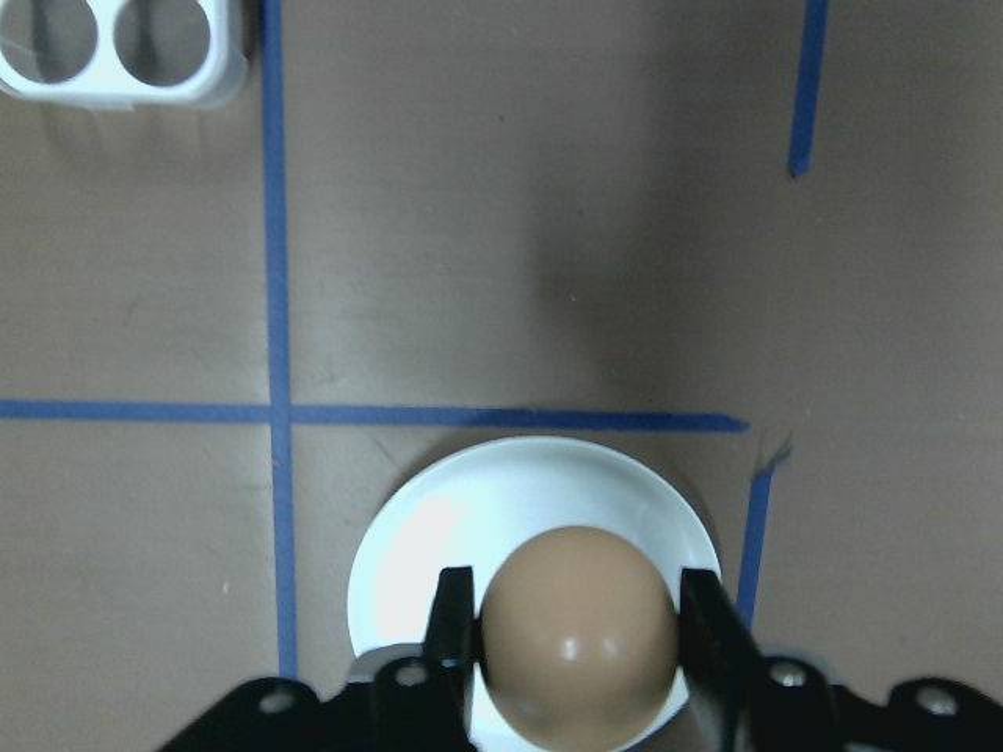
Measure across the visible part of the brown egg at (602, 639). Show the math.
Physical span ≈ 3.7 cm
Edge pixels: (483, 639), (676, 639)
Span in the image = 676 - 483 = 193 px
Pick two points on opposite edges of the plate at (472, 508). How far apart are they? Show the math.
Physical span ≈ 15.4 cm
Edge pixels: (354, 558), (690, 508)
Span in the image = √((690 - 354)² + (558 - 508)²) = 340 px
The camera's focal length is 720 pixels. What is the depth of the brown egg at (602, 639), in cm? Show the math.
Distance = focal length · physical span / span in the image = 720 · 3.7 / 193 = 13.8 cm
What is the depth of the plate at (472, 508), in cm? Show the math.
Distance = focal length · physical span / span in the image = 720 · 15.4 / 340 = 32.6 cm
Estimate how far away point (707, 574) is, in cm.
14.5
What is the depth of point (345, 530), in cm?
33.5
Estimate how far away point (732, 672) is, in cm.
11.2
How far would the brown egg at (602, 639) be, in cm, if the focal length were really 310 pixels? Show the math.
Distance = focal length · physical span / span in the image = 310 · 3.7 / 193 = 5.9 cm
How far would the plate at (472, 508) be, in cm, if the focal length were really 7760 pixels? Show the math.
Distance = focal length · physical span / span in the image = 7760 · 15.4 / 340 = 351.5 cm
